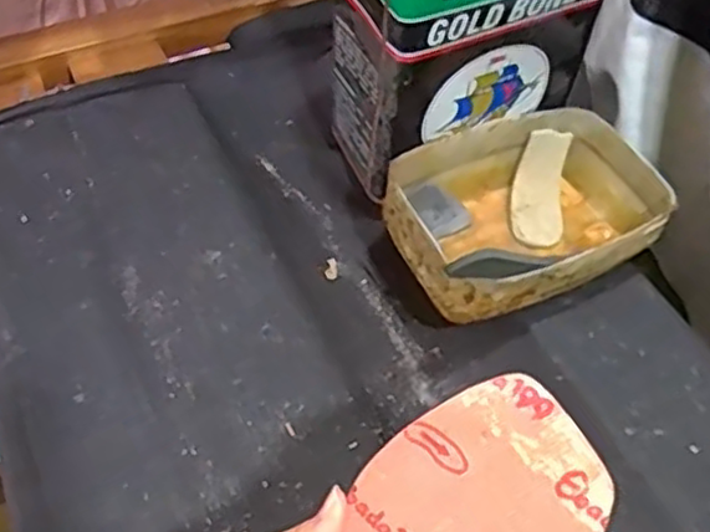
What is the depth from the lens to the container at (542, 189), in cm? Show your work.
Edge pixels: (400, 255), (644, 157)
Physical size across the view ≈ 18.9 cm
Size in pixels = √((644 - 400)² + (255 - 157)²) = 263 px
Focal length ≈ 780 px
Distance = focal length · physical size / size in pixels = 780 · 18.9 / 263 = 56.1 cm
